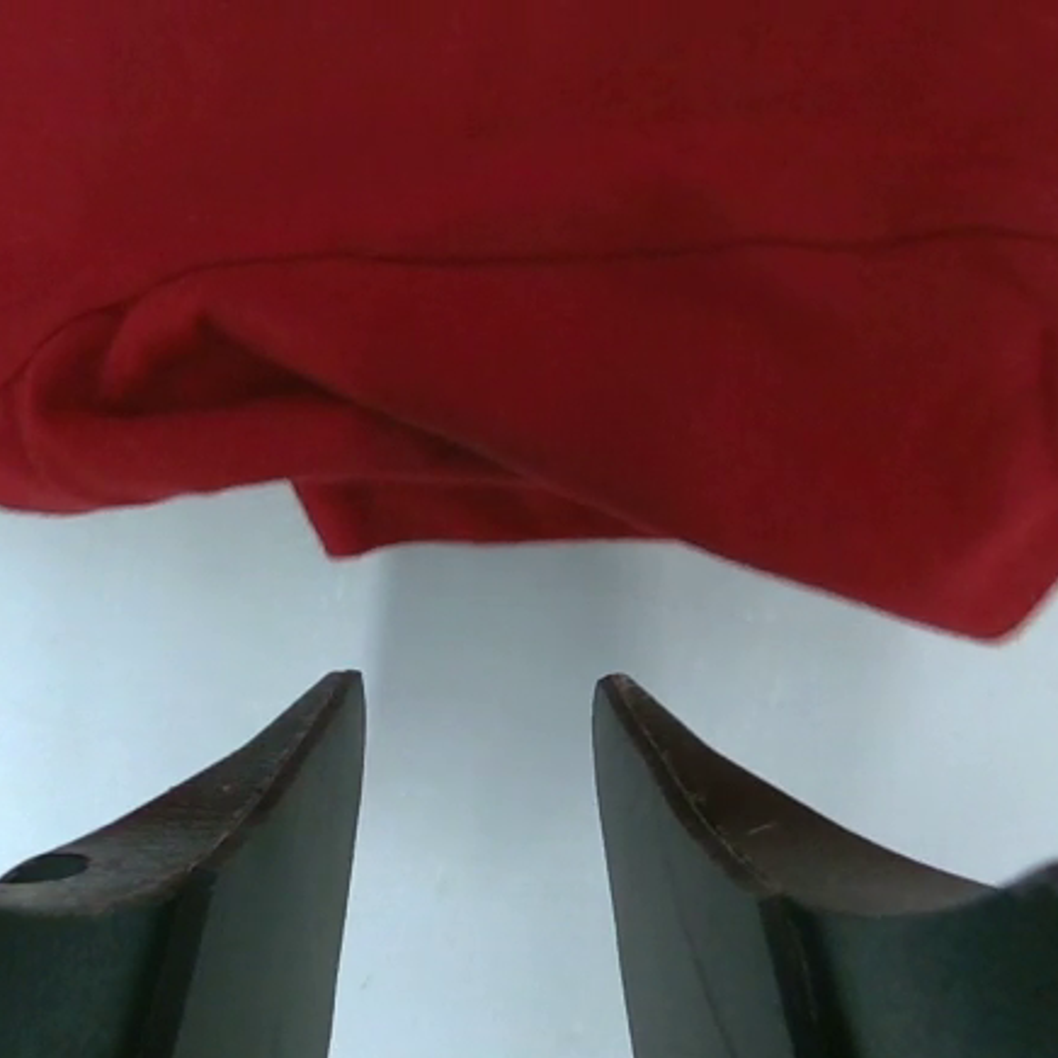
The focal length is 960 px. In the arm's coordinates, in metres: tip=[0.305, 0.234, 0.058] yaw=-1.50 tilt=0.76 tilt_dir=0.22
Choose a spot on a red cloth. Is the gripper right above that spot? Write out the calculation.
Red cloth: at (809, 289)
Spot straight below the gripper: (504, 632)
Error right in the image ≈ 0.053 m
Error up in the image ≈ 0.063 m
Image right, in the arm's axes = (cos(yaw), sin(yaw)) = (cos(-1.50), sin(-1.50)) = (0.071, -0.997)
Image up, in the arm's axes = (-sin(yaw), cos(yaw)) = (0.997, 0.071)
Move = error right × image right + error up × image up = 0.053 × (0.071, -0.997) + 0.063 × (0.997, 0.071) = (0.067, -0.048) m
New position = tip + move = (0.305, 0.234) + (0.067, -0.048) = (0.372, 0.186) m
Distance to move = √(0.067² + (-0.048)²) = 0.082 m
Lined up (within 0.02 m)? 0.082 ≥ 0.02, so no
